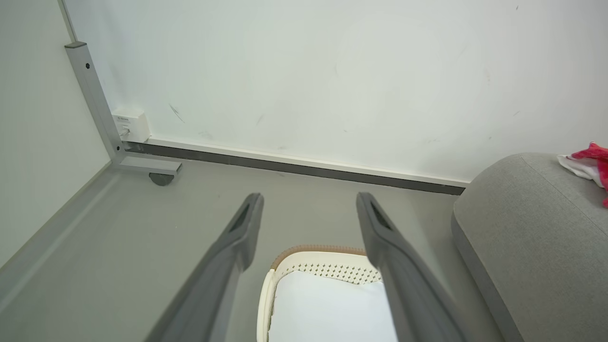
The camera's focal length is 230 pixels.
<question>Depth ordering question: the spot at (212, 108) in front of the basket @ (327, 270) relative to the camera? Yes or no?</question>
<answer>No</answer>
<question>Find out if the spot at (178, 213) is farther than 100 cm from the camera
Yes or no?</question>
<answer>No</answer>
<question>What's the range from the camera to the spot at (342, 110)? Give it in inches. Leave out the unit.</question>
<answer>28.0</answer>
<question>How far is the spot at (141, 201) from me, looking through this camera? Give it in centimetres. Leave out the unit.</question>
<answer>65.7</answer>
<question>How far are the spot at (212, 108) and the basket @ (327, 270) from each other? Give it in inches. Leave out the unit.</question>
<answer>23.0</answer>
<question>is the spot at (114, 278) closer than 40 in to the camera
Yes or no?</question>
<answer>Yes</answer>
